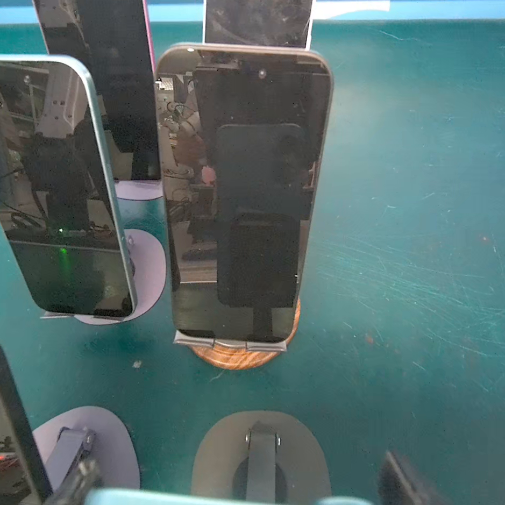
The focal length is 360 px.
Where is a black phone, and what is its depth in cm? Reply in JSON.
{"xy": [242, 98], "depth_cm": 14.5}
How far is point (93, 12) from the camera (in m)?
0.229
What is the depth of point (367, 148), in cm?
35.8
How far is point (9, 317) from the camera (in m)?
0.282
